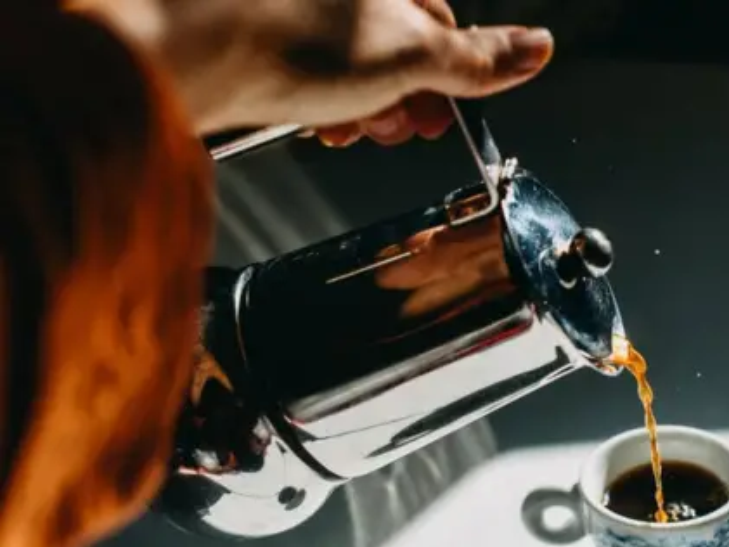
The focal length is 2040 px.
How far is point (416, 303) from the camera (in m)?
0.669
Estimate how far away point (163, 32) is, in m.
0.592
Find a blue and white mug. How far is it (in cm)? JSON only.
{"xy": [645, 540], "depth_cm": 76.4}
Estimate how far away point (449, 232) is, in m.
0.672
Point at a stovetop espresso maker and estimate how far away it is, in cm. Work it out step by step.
Position in the image: (381, 343)
Endpoints: (156, 502), (579, 225)
Apparent size = √((579 − 156)² + (502 − 225)²) = 506 px
Actual size ≈ 16.7 cm
Distance from the camera = focal length × actual size / apparent size = 2040 × 16.7 / 506 = 67.3 cm
